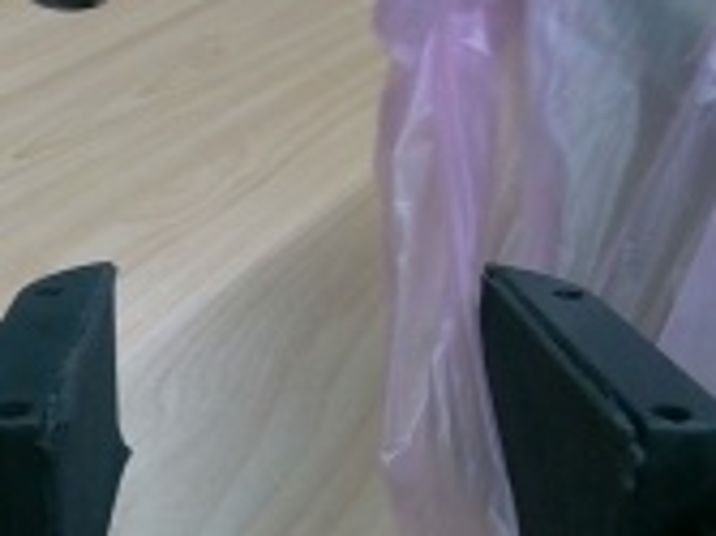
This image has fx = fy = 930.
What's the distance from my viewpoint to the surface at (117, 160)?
That's 399 millimeters.
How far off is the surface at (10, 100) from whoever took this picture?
416 millimeters, roughly.
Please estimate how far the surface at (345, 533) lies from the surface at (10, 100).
Roughly 259 millimeters in a straight line.
